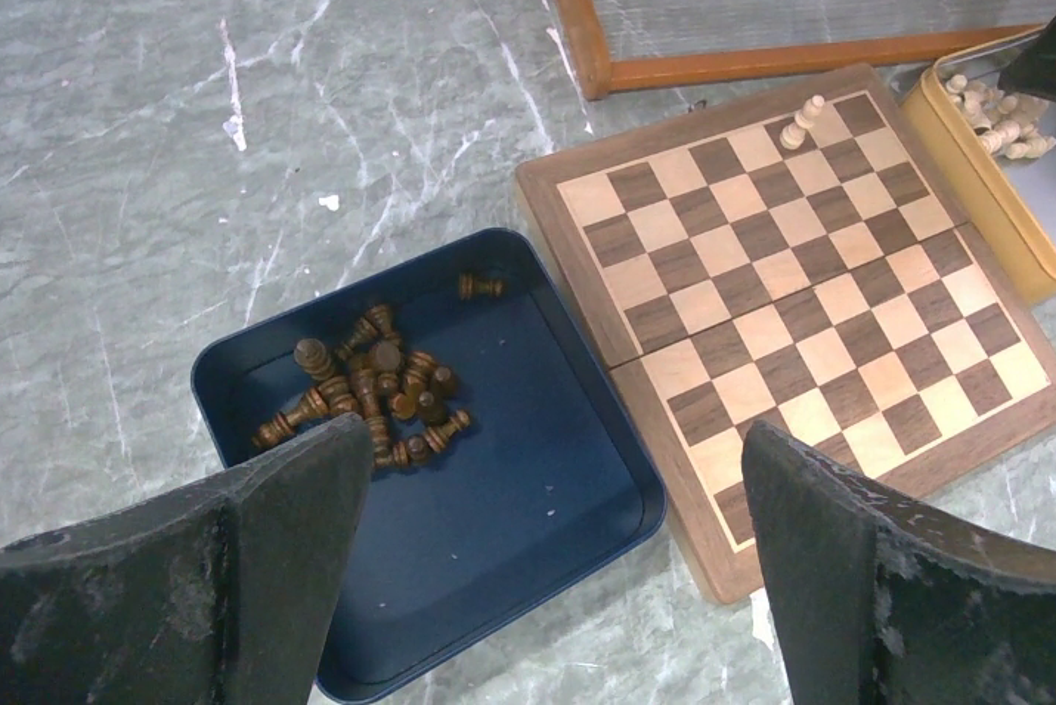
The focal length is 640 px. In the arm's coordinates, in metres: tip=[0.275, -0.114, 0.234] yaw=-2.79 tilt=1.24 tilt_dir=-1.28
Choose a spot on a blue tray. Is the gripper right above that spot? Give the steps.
Blue tray: at (502, 482)
Where the gripper would land: (503, 517)
Gap right in the picture ≈ -0.002 m
Gap up in the picture ≈ 0.019 m
Picture right, in the arm's axes = (cos(yaw), sin(yaw)) = (cos(-2.79), sin(-2.79)) = (-0.939, -0.344)
Picture up, in the arm's axes = (-sin(yaw), cos(yaw)) = (0.344, -0.939)
Move = gap right · picture right + gap up · picture up = -0.002 · (-0.939, -0.344) + 0.019 · (0.344, -0.939) = (0.008, -0.017) m
New position = tip + move = (0.275, -0.114) + (0.008, -0.017) = (0.283, -0.131) m
Length of the move = √(0.008² + (-0.017)²) = 0.019 m
Lined up (within 0.02 m)? 0.019 < 0.02, so yes
